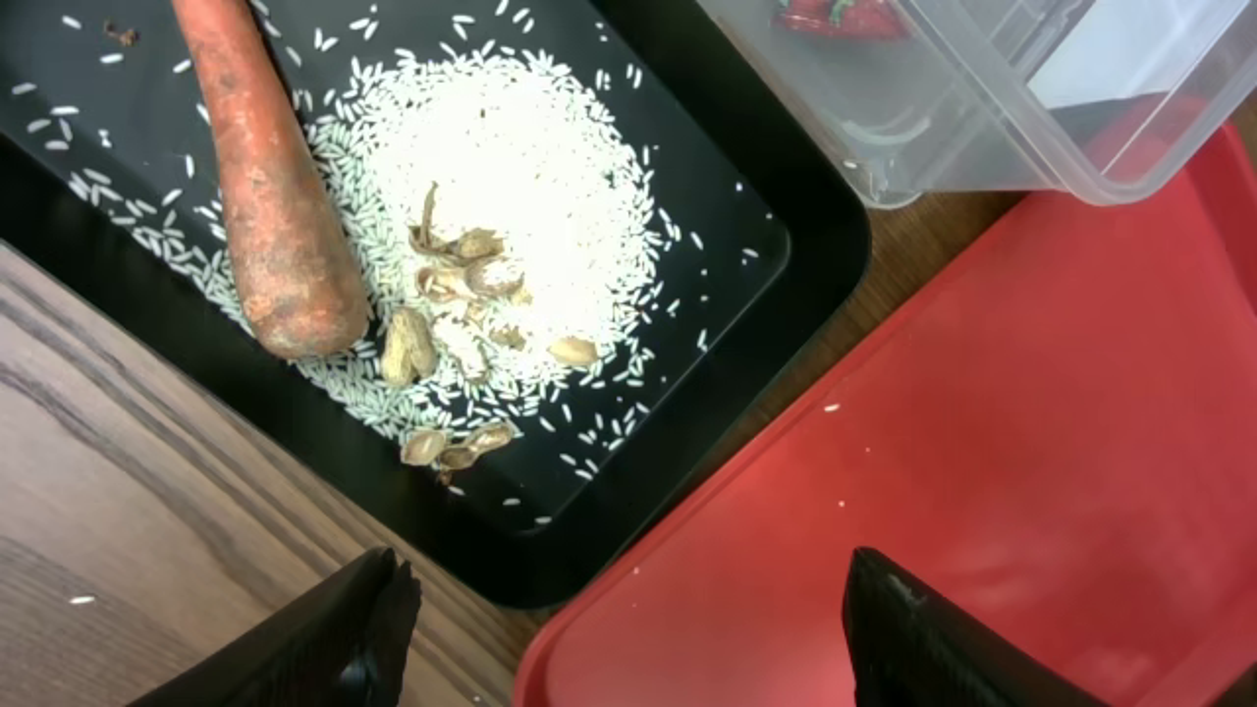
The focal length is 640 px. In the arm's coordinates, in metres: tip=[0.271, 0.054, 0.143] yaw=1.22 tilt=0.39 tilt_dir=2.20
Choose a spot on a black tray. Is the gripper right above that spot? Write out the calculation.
Black tray: pixel (521, 566)
Going straight down, the gripper lands at: (535, 391)
Error right in the image: about -0.006 m
Error up in the image: about -0.064 m
Image right, in the arm's axes = (cos(yaw), sin(yaw)) = (cos(1.22), sin(1.22)) = (0.344, 0.939)
Image up, in the arm's axes = (-sin(yaw), cos(yaw)) = (-0.939, 0.344)
Move = error right * image right + error up * image up = -0.006 * (0.344, 0.939) + (-0.064) * (-0.939, 0.344) = (0.058, -0.028) m
New position = tip + move = (0.271, 0.054) + (0.058, -0.028) = (0.329, 0.026) m
Length of the move = sqrt(0.058^2 + (-0.028)^2) = 0.064 m
Lined up (within 0.02 m)? 0.064 >= 0.02, so no
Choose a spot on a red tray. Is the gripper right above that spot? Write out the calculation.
Red tray: pixel (1032, 452)
Going straight down, the gripper lands at: (535, 391)
Error right in the image: about 0.234 m
Error up in the image: about -0.038 m
Image right, in the arm's axes = (cos(yaw), sin(yaw)) = (cos(1.22), sin(1.22)) = (0.344, 0.939)
Image up, in the arm's axes = (-sin(yaw), cos(yaw)) = (-0.939, 0.344)
Move = error right * image right + error up * image up = 0.234 * (0.344, 0.939) + (-0.038) * (-0.939, 0.344) = (0.116, 0.207) m
New position = tip + move = (0.271, 0.054) + (0.116, 0.207) = (0.387, 0.261) m
Length of the move = sqrt(0.116^2 + 0.207^2) = 0.237 m
Lined up (within 0.02 m)? 0.237 >= 0.02, so no
